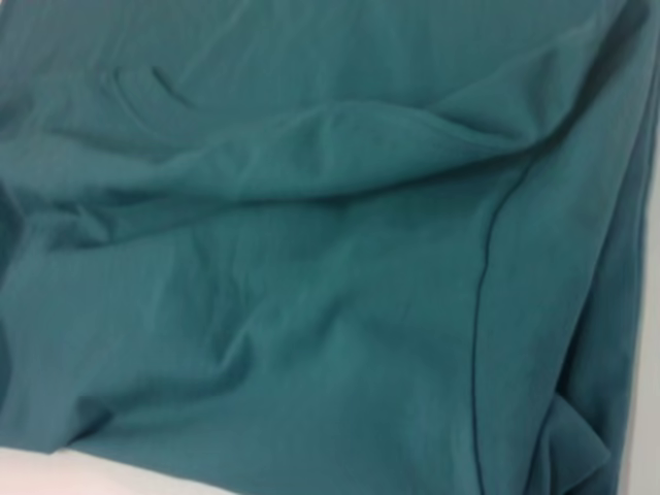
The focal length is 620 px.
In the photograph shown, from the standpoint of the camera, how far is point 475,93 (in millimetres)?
279

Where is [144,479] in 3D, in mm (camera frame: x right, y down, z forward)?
(-87, 103, 285)

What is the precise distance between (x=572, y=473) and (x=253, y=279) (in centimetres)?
15.9

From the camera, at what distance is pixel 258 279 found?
296 mm

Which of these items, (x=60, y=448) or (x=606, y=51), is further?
(x=60, y=448)

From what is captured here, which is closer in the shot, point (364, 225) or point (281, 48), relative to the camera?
point (364, 225)

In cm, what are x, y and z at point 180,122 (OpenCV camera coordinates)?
(-9.2, -7.6, 37.2)

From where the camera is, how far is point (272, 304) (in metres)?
0.28

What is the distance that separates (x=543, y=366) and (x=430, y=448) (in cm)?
5.0

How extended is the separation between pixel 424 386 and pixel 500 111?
0.395ft

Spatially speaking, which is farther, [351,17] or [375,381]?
[351,17]

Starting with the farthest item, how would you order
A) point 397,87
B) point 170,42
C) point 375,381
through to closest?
point 170,42, point 397,87, point 375,381

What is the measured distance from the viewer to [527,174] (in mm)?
257

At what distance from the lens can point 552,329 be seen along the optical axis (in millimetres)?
227

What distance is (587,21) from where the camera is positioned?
26.9cm

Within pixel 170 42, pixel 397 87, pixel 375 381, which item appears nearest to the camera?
pixel 375 381

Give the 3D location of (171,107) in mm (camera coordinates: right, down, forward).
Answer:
(-100, -87, 380)

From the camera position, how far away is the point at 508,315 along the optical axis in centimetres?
23.5

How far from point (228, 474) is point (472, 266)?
0.439ft

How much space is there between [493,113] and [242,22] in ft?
0.61

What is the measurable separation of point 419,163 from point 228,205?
105 millimetres

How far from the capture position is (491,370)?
0.23 m

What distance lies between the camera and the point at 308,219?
296mm
